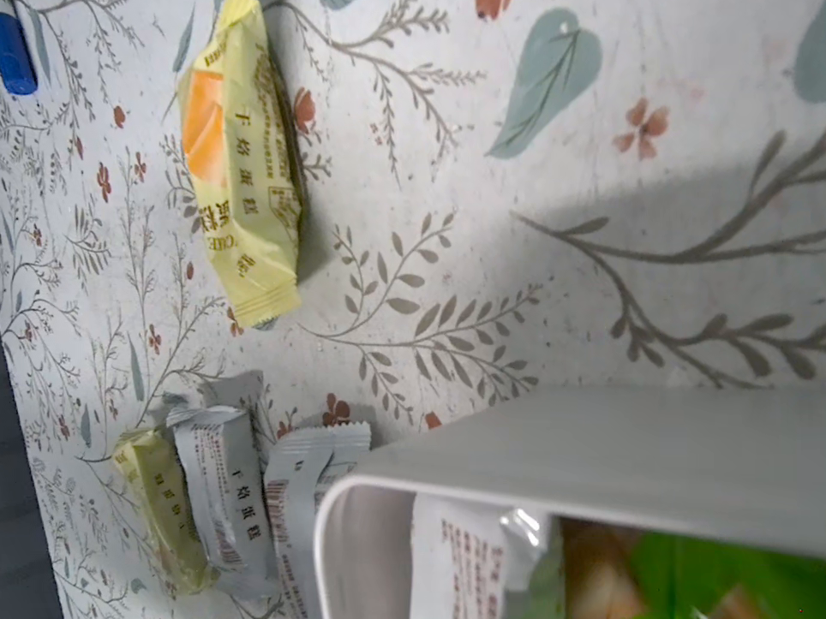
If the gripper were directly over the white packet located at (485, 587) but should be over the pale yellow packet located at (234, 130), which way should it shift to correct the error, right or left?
left
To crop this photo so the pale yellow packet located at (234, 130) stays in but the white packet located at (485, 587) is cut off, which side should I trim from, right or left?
right
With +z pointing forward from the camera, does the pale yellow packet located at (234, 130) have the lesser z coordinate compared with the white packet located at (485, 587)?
no
